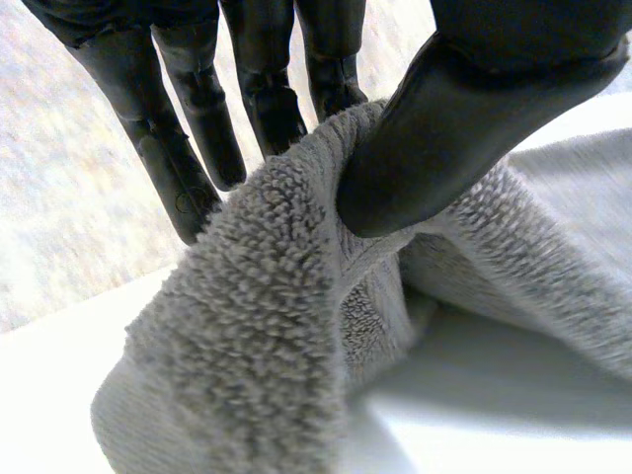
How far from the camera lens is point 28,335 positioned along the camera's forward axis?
453 mm

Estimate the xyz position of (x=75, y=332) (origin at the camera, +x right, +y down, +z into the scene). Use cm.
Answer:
(-26.9, 10.3, 42.8)

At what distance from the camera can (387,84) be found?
2.130ft

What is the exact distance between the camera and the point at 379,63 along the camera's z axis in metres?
0.637

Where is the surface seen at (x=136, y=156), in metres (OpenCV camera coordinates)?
(-0.237, -0.110, 0.507)

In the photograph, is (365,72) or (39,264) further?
(365,72)

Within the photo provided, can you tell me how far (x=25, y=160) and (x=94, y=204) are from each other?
88mm

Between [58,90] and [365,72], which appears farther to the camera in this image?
[365,72]

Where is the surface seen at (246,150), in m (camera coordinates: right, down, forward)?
(-0.103, -0.131, 0.567)

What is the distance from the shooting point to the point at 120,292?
50.1cm

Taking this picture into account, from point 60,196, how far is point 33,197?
0.029 m

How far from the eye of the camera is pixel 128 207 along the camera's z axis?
0.512 meters

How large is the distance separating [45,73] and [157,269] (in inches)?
10.63

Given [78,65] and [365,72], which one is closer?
[78,65]

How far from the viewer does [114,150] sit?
1.624 feet

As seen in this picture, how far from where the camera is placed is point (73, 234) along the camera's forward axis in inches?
19.30

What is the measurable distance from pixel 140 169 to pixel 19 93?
15.1cm

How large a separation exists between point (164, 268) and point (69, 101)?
9.35 inches

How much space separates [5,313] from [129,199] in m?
0.202

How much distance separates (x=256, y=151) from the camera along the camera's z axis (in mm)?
574

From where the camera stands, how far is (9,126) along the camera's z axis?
0.447 metres
